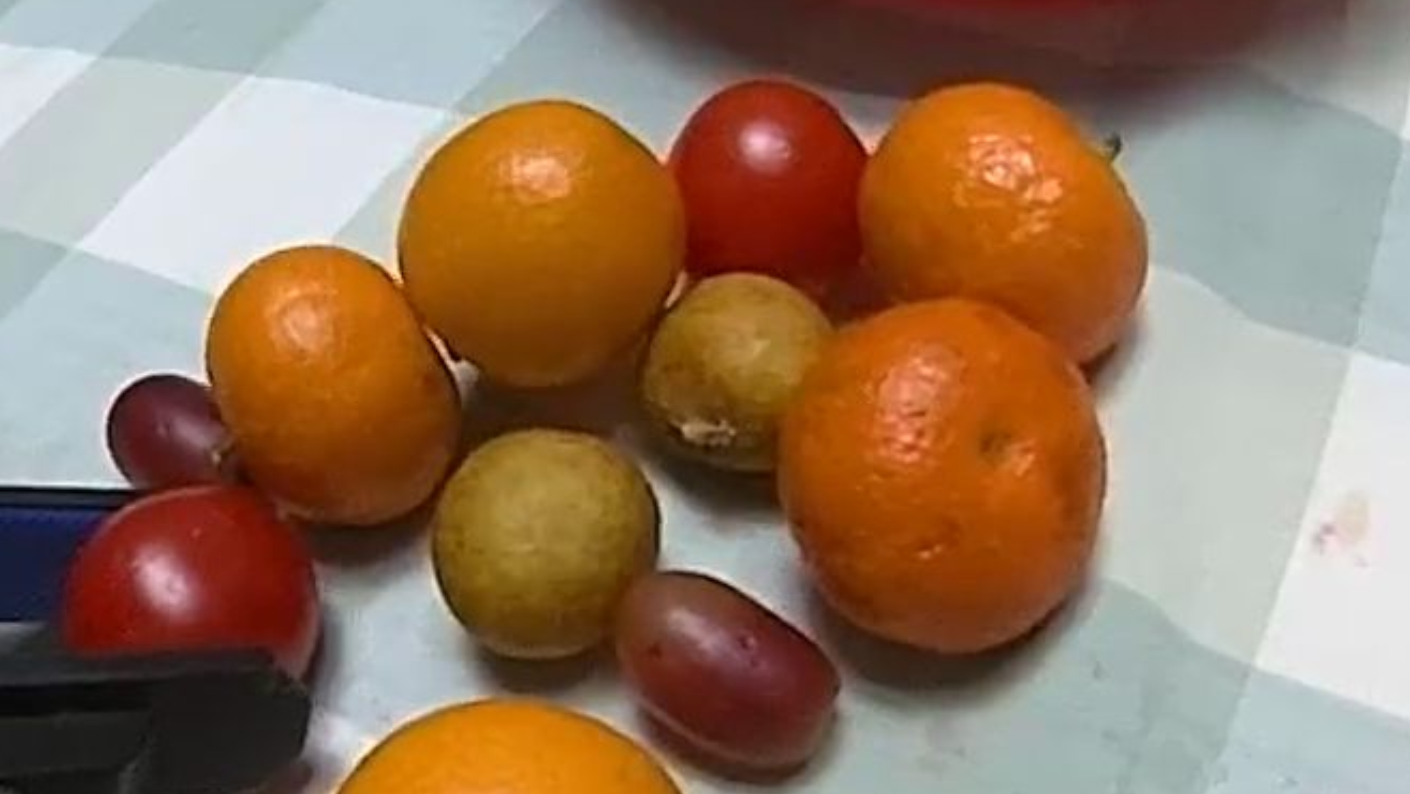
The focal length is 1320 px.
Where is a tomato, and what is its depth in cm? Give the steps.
Pixel: (200, 567)
Edge pixels: (74, 560), (316, 587)
Size in the image = √((316 - 74)² + (587 - 560)²) = 244 px
Physical size ≈ 3.0 cm
Depth = focal length · physical size / size in the image = 1320 · 3.0 / 244 = 16.2 cm
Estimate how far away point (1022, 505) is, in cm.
13.2
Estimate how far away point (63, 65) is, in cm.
28.1
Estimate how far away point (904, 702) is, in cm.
14.9
